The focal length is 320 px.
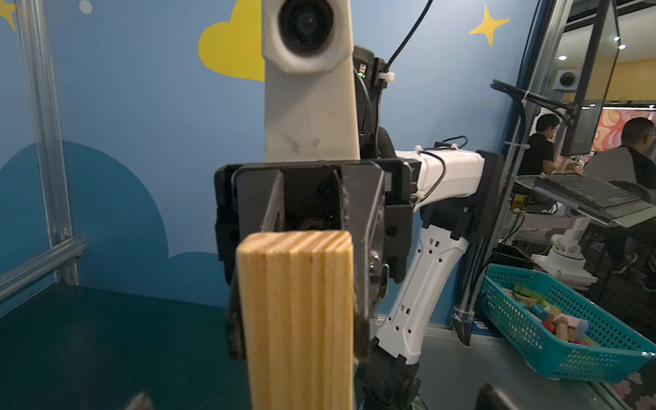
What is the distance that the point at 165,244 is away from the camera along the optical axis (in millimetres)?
764

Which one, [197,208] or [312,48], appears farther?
[197,208]

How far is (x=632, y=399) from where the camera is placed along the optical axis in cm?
69.9

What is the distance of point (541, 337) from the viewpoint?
2.339 feet

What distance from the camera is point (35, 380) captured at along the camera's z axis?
49.7 centimetres

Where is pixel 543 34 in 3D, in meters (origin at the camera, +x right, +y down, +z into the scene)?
(0.398, -0.293, 0.633)

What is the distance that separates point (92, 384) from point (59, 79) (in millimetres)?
572

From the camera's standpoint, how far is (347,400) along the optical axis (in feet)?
0.233

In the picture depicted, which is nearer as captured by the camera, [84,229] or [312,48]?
[312,48]

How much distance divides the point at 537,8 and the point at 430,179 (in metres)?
0.501

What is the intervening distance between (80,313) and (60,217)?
23.0 centimetres

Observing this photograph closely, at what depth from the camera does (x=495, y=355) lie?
2.516 feet

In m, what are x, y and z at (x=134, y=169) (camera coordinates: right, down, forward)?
(-0.444, -0.073, 0.713)

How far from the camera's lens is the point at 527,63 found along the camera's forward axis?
65.9 centimetres

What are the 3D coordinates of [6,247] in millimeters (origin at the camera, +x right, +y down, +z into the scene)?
(-666, 81, 628)

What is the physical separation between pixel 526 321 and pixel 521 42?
558mm

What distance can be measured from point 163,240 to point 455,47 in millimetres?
756

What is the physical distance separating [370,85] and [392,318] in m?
0.368

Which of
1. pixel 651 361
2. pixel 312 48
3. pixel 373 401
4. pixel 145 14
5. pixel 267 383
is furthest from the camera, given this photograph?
pixel 651 361

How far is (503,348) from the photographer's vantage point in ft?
2.618

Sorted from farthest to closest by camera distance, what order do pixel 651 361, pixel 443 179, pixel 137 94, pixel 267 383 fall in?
pixel 651 361
pixel 137 94
pixel 443 179
pixel 267 383

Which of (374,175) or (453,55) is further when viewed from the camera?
(453,55)

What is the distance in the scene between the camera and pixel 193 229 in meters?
0.753
